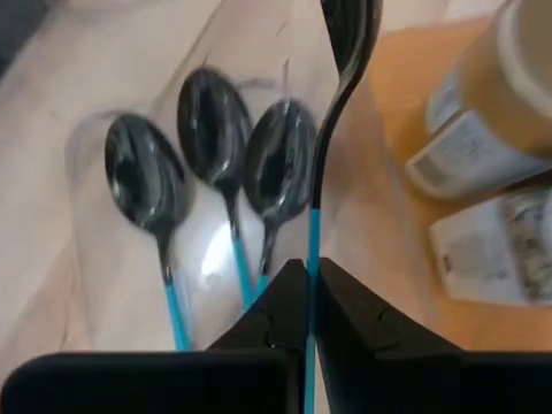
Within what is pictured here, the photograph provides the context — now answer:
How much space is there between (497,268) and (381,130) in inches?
4.50

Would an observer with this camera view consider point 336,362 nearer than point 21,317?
Yes

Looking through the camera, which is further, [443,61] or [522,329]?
[443,61]

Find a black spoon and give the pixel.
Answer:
(343,69)

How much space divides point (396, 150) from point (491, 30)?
0.361 feet

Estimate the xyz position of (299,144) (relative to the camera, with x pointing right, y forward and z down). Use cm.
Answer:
(1.2, 19.0, -3.2)

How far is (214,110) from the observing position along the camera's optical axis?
19.7 centimetres

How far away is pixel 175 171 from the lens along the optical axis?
0.20 m

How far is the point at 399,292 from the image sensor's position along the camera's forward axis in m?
0.21

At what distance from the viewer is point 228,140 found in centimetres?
19.9

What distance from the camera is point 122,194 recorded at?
0.20m

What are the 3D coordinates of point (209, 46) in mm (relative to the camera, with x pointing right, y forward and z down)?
(-42, 238, -103)

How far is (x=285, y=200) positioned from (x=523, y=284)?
107 mm

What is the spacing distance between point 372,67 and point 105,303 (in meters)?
0.21

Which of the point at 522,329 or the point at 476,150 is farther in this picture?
the point at 522,329

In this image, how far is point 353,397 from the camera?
0.07 m

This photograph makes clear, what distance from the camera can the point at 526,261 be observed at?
0.399 feet

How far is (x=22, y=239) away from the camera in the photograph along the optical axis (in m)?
0.22
